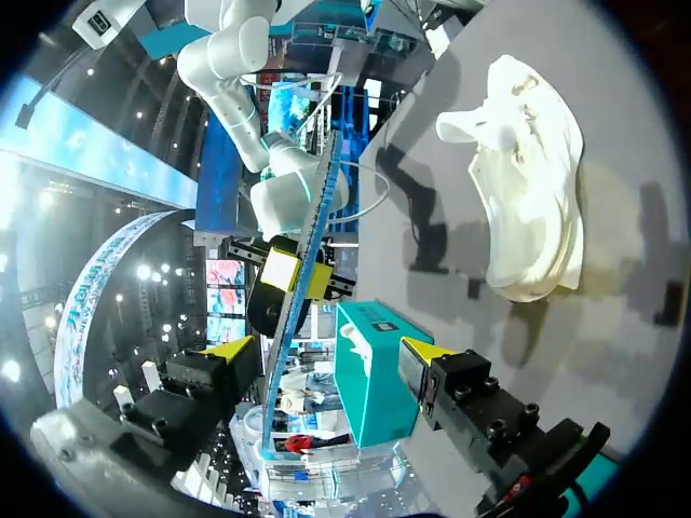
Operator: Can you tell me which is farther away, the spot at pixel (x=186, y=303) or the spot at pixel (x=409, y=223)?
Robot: spot at pixel (x=186, y=303)
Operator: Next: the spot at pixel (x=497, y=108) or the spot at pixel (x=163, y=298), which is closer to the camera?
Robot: spot at pixel (x=497, y=108)
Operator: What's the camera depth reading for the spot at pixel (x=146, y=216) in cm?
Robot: 384.7
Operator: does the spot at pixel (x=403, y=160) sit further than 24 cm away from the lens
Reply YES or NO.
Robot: YES
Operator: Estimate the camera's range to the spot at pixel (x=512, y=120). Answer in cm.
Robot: 13.0
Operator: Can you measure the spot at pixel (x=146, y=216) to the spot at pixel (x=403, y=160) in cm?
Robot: 572.9
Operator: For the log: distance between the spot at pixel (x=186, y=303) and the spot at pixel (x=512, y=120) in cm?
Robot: 781.5
